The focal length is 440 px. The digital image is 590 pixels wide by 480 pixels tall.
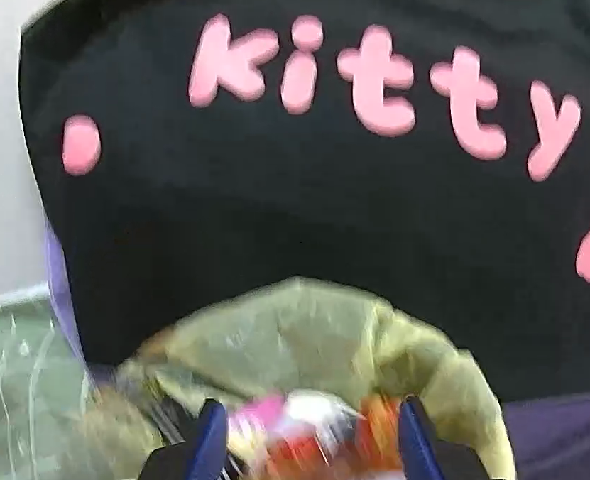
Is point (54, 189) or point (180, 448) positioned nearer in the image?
point (180, 448)

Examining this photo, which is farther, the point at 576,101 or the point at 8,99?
the point at 8,99

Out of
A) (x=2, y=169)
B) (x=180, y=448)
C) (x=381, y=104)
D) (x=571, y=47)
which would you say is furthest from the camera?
(x=2, y=169)

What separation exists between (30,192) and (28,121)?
0.114 metres

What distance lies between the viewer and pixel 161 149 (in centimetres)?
27.0

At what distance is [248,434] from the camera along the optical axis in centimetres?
18.7

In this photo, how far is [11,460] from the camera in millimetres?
279

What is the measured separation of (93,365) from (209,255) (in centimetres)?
14.5

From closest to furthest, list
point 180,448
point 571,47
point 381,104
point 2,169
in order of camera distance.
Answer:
point 180,448, point 381,104, point 571,47, point 2,169

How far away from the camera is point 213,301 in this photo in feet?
0.911

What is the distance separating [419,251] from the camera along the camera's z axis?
0.283 metres

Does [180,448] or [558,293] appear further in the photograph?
[558,293]

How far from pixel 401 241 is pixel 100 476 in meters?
0.225

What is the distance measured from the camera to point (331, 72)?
269 mm

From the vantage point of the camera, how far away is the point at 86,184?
27.6 cm

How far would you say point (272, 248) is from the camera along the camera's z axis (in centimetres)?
27.3

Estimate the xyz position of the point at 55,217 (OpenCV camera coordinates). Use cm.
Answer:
(-17.8, -2.2, 29.4)

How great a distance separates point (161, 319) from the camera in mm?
287

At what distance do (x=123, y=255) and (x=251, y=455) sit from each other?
165mm

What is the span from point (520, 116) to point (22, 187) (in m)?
0.425

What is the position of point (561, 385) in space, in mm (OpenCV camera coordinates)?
(281, 144, 380)

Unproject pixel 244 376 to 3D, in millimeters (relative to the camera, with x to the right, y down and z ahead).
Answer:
(-28, 74, 231)

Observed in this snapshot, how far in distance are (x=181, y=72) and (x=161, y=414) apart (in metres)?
0.213
